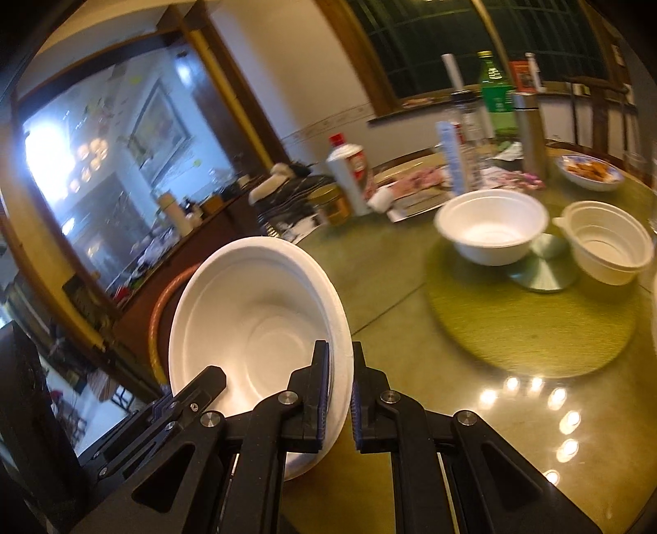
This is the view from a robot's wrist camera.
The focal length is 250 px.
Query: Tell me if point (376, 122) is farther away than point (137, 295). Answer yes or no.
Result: Yes
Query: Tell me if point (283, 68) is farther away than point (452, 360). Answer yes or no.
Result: Yes
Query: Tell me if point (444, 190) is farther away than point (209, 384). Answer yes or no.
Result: Yes
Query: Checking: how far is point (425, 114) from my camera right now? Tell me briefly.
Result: Roughly 126.5cm.
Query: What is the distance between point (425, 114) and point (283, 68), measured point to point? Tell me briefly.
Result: Around 108.9cm, point to point.
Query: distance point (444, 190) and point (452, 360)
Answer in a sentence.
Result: The distance is about 36.2cm.
